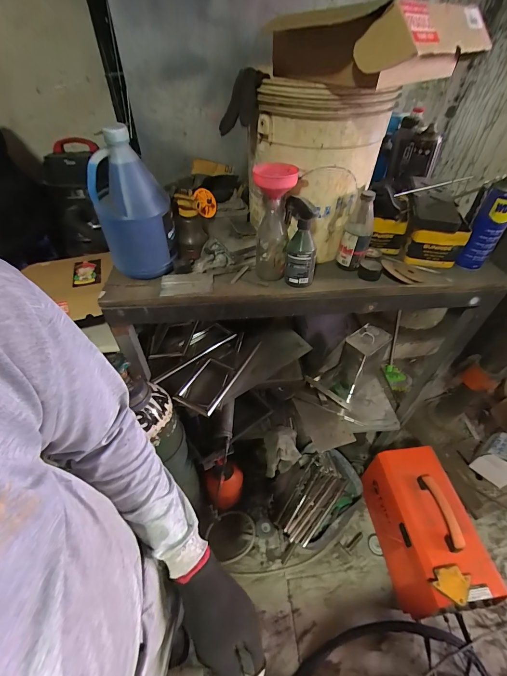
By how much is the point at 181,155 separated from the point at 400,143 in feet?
2.15

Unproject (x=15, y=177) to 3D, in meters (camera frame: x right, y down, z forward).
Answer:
(-0.717, -0.484, 0.932)

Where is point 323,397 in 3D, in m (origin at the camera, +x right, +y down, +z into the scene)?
(0.276, 0.235, 1.226)

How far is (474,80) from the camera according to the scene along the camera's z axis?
1122 mm

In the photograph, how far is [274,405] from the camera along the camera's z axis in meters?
1.19

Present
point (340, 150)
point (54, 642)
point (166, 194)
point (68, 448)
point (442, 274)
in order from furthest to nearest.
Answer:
point (442, 274), point (166, 194), point (340, 150), point (68, 448), point (54, 642)

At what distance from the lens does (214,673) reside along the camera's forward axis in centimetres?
36.6

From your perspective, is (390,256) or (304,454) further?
(304,454)

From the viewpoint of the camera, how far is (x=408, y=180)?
844 mm

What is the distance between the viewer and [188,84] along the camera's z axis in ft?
2.33

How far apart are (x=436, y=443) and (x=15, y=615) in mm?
1635

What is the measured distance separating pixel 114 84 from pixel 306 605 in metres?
1.70

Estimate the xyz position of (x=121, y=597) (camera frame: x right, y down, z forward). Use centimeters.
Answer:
(-13.2, 25.9, 31.0)

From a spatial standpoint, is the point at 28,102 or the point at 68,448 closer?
the point at 68,448

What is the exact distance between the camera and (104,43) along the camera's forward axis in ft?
2.35

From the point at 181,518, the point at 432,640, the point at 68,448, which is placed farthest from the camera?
the point at 432,640

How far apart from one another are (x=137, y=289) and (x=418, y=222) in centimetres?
63.6

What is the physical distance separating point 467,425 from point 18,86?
230.0 centimetres

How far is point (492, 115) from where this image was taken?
1.15 m

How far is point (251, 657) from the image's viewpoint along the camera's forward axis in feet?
1.26

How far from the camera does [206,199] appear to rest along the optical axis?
705 millimetres

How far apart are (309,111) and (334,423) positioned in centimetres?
96.4

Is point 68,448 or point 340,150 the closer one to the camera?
point 68,448
